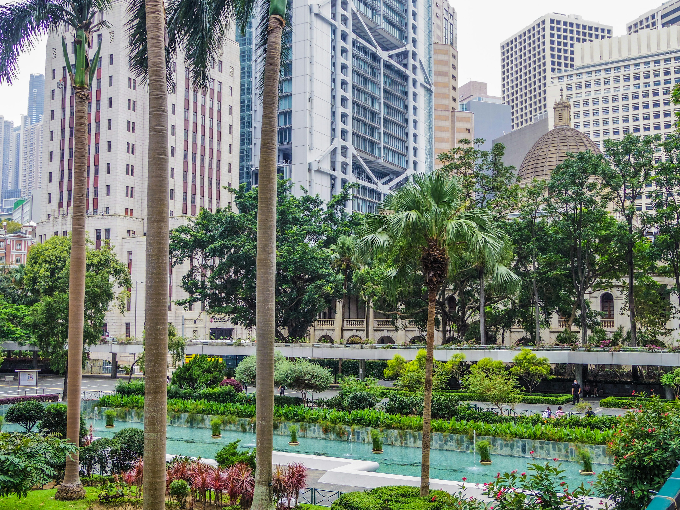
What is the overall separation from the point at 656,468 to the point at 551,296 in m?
44.6

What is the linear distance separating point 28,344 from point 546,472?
210ft

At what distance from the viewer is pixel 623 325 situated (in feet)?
199

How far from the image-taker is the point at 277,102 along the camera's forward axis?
14719mm

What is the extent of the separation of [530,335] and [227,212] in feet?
97.7

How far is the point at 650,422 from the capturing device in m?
10.5

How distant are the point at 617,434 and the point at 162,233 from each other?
903cm

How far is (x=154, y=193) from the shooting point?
11.5 meters

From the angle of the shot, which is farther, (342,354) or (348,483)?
(342,354)

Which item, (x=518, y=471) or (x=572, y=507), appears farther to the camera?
(x=518, y=471)

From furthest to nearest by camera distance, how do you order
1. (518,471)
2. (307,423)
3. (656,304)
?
(656,304), (307,423), (518,471)

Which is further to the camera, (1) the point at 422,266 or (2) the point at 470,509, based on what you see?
(1) the point at 422,266

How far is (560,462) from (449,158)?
3329 cm

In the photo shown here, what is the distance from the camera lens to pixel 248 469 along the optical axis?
16141mm

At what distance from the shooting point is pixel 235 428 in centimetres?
3016

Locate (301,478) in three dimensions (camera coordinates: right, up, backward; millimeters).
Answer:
(-1000, -5752, -15773)

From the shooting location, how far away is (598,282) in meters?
54.0

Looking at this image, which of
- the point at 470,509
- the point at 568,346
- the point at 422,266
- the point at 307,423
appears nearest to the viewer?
the point at 470,509

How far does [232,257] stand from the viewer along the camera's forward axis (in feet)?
169

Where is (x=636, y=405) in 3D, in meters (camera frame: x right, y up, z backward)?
(6.25, -3.18, -12.92)

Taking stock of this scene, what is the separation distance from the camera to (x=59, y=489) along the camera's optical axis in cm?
1716

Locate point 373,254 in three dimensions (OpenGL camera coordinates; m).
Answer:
(1.09, 0.00, -20.05)

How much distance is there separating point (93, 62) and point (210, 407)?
63.4 ft
